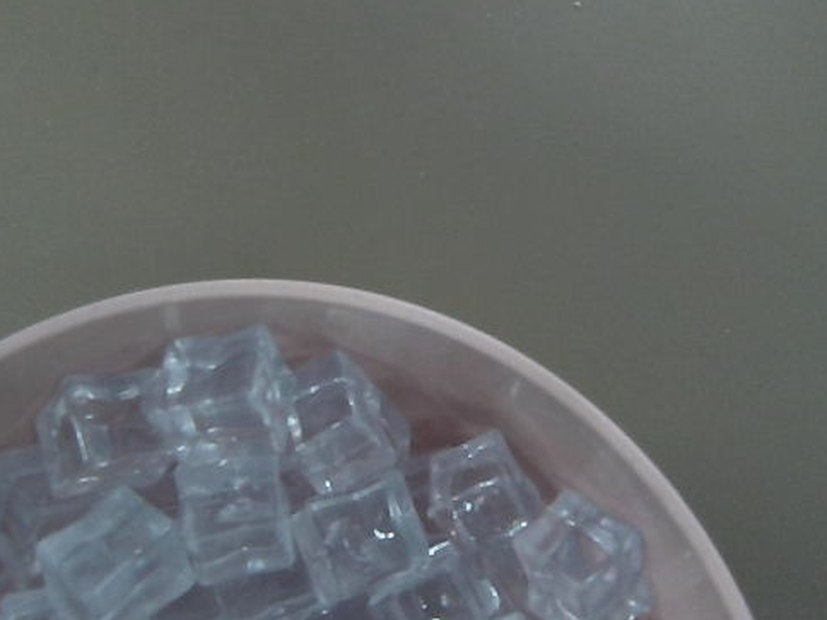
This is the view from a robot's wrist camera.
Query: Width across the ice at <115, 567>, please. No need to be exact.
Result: 29 millimeters
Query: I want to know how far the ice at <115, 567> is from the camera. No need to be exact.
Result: 169 millimeters
